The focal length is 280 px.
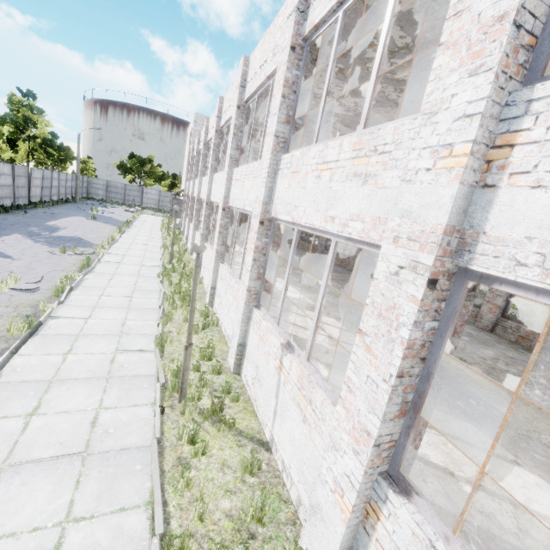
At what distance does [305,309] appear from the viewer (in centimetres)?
939

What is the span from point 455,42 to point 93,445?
684cm

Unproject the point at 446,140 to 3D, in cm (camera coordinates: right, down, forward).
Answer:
(138, -108, 221)

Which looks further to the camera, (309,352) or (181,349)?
(181,349)

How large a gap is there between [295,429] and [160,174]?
58.2 metres

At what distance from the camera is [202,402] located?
5918 millimetres

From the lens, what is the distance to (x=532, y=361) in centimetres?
877

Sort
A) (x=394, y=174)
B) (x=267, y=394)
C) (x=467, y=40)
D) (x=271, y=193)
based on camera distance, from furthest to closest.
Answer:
(x=271, y=193) > (x=267, y=394) > (x=394, y=174) > (x=467, y=40)

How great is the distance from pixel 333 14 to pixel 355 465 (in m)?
6.61

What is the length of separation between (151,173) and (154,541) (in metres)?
57.4

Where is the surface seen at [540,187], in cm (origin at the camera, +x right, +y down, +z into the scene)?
(173, -57, 180)

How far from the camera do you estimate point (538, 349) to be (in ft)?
31.8

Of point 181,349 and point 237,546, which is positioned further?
point 181,349

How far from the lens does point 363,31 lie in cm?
536

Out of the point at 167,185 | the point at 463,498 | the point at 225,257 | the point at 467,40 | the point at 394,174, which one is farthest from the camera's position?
the point at 167,185

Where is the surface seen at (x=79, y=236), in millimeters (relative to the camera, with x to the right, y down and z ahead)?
(-13341, -2610, 18766)

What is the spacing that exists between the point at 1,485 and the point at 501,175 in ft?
21.8

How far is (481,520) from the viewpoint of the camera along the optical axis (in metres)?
3.26

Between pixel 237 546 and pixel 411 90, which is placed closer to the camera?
pixel 237 546

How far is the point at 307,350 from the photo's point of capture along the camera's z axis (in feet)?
14.7

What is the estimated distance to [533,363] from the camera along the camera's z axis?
856 cm

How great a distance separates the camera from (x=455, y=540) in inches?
86.7

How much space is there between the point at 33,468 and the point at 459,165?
6407 millimetres
